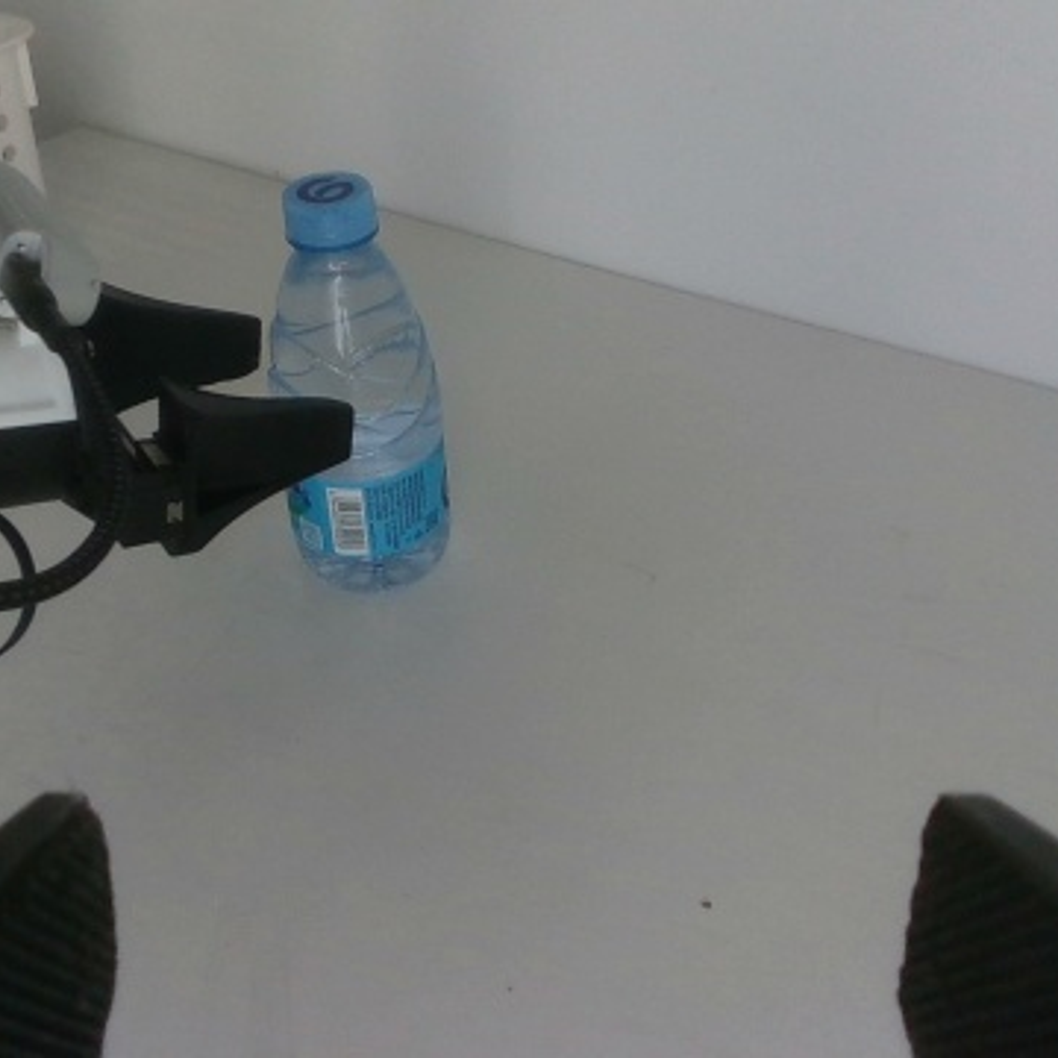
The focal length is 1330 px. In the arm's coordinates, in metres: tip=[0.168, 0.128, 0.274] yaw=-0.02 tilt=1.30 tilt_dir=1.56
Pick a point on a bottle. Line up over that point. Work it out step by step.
Bottle: at (348, 348)
Spot straight below the gripper: below the picture
Offset right in the picture ≈ -0.046 m
Offset up in the picture ≈ 0.344 m
Picture right, in the arm's axes = (cos(yaw), sin(yaw)) = (cos(-0.02), sin(-0.02)) = (1.000, -0.020)
Picture up, in the arm's axes = (-sin(yaw), cos(yaw)) = (0.020, 1.000)
Move = offset right · picture right + offset up · picture up = -0.046 · (1.000, -0.020) + 0.344 · (0.020, 1.000) = (-0.039, 0.345) m
Goal = tip + move = (0.168, 0.128) + (-0.039, 0.345) = (0.129, 0.473) m
Distance to move = √((-0.039)² + 0.345²) = 0.347 m
Lined up already (within 0.02 m)? 0.347 ≥ 0.02, so no
